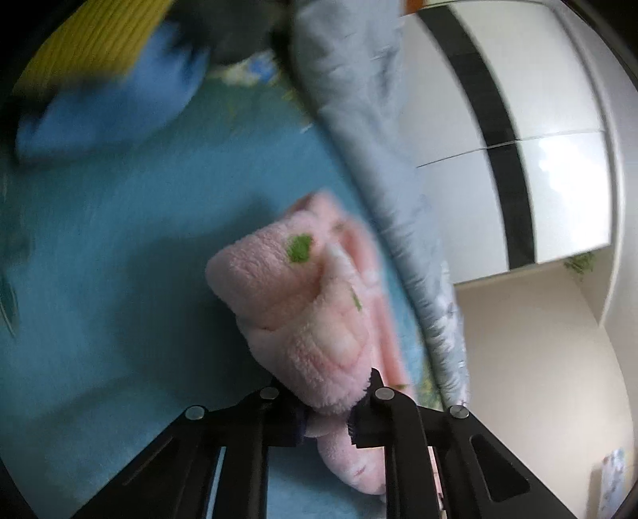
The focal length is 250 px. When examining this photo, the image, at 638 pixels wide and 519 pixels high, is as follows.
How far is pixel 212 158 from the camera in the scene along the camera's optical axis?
0.162 m

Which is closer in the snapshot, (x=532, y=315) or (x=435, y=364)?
(x=435, y=364)

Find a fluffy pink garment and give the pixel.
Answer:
(314, 311)

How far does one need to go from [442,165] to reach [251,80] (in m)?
1.519

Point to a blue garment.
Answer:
[119,100]

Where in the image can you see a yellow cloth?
[92,43]

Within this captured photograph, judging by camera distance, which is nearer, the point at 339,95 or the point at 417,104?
the point at 339,95

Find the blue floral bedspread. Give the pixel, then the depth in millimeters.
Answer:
(119, 279), 93 millimeters

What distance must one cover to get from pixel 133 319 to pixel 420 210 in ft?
2.019

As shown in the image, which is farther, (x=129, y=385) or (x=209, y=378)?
(x=209, y=378)

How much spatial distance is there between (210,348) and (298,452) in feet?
0.372

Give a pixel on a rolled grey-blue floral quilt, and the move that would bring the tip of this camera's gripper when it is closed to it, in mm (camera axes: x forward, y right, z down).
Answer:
[382, 168], offset (260, 107, -232)

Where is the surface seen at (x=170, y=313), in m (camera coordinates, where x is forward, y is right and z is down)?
(0.116, -0.084, 0.018)

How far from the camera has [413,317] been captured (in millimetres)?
533

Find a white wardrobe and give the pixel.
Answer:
[558,132]

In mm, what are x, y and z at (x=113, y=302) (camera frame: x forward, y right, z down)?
(88, -103, 11)

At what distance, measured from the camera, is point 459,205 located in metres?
1.469

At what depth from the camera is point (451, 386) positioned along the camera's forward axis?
2.151ft

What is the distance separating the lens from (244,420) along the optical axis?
0.066 m

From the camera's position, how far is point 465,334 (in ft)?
8.561

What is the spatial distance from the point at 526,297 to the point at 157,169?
3596 millimetres

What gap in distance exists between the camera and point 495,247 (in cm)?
154.1

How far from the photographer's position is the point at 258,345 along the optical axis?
0.286ft
